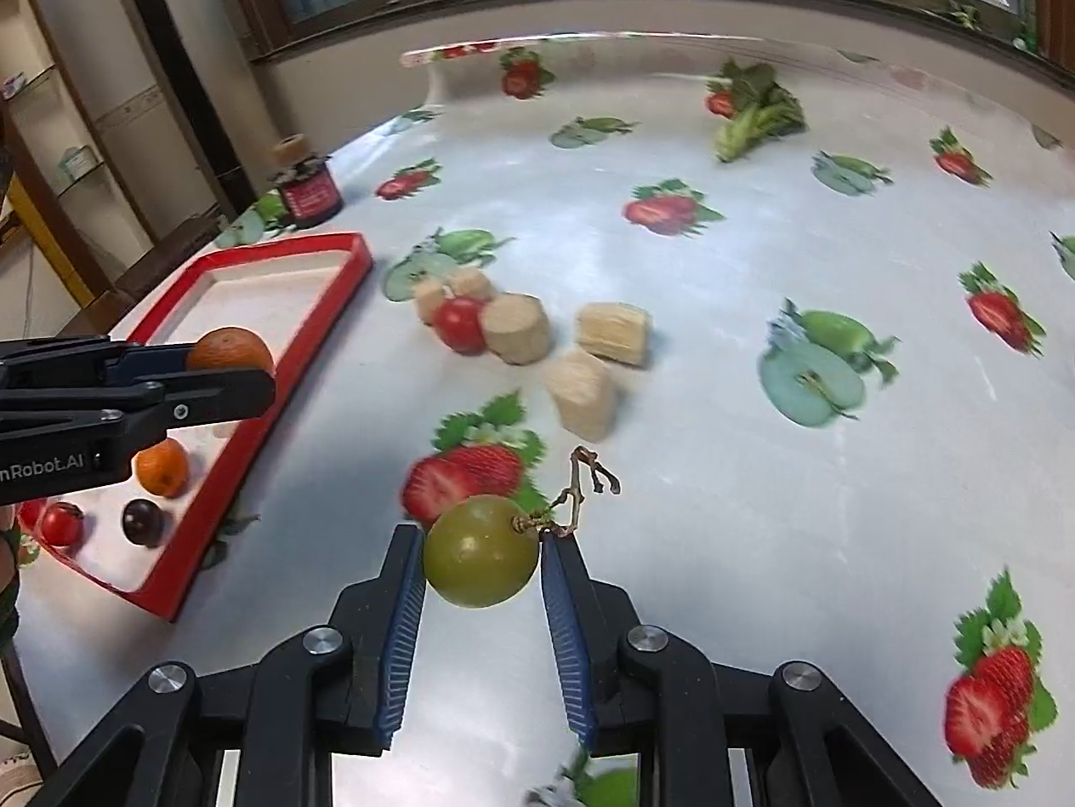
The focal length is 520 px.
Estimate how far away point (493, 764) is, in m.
0.159
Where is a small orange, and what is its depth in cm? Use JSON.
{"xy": [161, 467], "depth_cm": 26.8}
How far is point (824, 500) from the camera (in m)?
0.189
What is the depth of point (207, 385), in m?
0.170
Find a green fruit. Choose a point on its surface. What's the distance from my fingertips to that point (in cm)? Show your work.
Where the fingertips would meet: pixel (483, 550), depth ~ 12.9 cm
Green fruit: pixel (477, 559), depth ~ 11.4 cm
Ahead = object depth - fingertip depth = 11.4 - 12.9 = -1.5 cm
Right of the fingertips ~ -0.1 cm
Down from the fingertips ~ -0.2 cm
Straight-line distance = sqrt(ahead**2 + right**2 + down**2) = sqrt((-1.5)**2 + (-0.1)**2 + (-0.2)**2) = 1.5 cm
